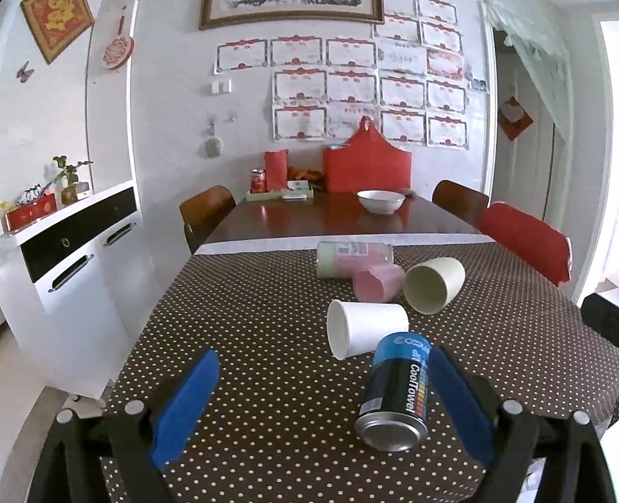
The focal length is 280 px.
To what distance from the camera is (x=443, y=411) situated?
23.7 cm

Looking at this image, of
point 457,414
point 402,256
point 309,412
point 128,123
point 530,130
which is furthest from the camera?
point 530,130

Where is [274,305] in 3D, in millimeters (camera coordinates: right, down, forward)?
(-57, 86, 444)

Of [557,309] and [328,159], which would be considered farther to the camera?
[328,159]

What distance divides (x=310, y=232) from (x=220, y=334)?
17.44 inches

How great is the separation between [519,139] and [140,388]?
2.778 metres

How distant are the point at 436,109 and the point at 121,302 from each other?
1.979m

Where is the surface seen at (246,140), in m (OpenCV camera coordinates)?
(-0.327, -0.574, 1.342)

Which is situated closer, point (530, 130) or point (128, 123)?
point (128, 123)

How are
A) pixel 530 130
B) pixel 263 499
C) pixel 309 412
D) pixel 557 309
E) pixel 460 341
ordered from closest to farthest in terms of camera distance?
pixel 263 499
pixel 309 412
pixel 460 341
pixel 557 309
pixel 530 130

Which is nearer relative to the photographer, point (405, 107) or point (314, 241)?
point (314, 241)

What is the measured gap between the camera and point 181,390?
7.6 centimetres

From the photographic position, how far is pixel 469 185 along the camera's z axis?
1.472m

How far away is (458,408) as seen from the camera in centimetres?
7.3

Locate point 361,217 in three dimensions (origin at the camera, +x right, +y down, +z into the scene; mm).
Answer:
(166, -109, 888)

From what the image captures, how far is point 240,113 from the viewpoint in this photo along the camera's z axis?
1.283 metres

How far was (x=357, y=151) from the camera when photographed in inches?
47.27

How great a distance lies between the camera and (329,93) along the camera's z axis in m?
1.269

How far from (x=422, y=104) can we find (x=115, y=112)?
67.73 inches

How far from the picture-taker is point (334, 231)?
0.766 metres

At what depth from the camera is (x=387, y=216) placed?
0.905 m

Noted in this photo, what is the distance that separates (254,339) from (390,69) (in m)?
1.477

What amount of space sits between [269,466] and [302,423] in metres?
0.058
